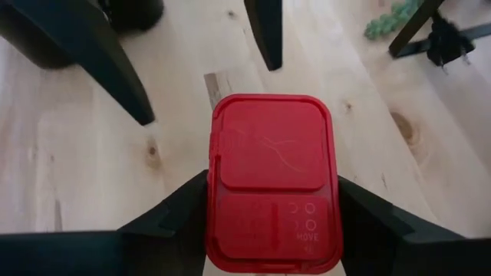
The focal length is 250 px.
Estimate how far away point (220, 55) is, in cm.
21.2
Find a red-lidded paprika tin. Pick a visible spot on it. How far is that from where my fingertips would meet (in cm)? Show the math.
Where the fingertips would meet: at (270, 181), depth ≈ 10.9 cm
Red-lidded paprika tin: at (275, 234), depth ≈ 8.0 cm
Ahead = object depth − fingertip depth = 8.0 − 10.9 = -2.9 cm
Right of the fingertips ≈ -0.1 cm
Down from the fingertips ≈ 1.2 cm
Total distance = √(ahead² + right² + down²) = √((-2.9)² + (-0.1)² + 1.2²) = 3.1 cm
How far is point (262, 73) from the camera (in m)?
0.204
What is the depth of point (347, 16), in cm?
22.5
